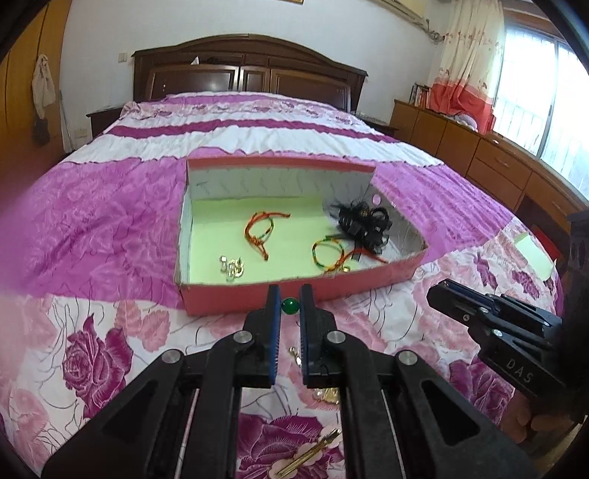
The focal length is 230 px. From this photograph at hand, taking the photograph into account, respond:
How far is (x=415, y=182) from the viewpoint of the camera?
1.886 ft

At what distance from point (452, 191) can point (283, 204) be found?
0.588 metres

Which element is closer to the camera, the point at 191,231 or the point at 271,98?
the point at 191,231

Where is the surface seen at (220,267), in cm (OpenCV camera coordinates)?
(-7.9, 3.0, 23.9)

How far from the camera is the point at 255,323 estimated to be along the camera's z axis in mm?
88

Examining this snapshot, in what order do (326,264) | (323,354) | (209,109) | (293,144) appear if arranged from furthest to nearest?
(209,109) > (293,144) > (326,264) > (323,354)

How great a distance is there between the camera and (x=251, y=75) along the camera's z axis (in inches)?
58.82

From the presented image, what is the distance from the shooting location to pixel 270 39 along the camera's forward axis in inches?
53.16

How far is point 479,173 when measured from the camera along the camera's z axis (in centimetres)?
128.2

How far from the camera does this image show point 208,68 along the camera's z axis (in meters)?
1.352

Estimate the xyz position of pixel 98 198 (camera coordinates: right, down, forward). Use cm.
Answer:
(-32.1, -6.6, 27.5)

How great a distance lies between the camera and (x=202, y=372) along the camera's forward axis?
6.3 cm

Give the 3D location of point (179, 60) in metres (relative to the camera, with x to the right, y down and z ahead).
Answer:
(-0.908, -1.417, 1.255)

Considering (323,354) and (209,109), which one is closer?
(323,354)

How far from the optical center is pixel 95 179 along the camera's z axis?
1.098 ft

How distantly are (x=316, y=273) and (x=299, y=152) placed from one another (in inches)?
16.67

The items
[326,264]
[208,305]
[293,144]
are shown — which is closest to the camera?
[208,305]

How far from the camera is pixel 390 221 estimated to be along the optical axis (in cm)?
30.6

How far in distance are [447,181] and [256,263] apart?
2.557 ft

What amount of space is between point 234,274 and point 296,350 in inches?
3.93

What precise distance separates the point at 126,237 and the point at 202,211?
11.3 cm

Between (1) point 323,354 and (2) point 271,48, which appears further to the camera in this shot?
(2) point 271,48

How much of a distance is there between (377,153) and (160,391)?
876 millimetres
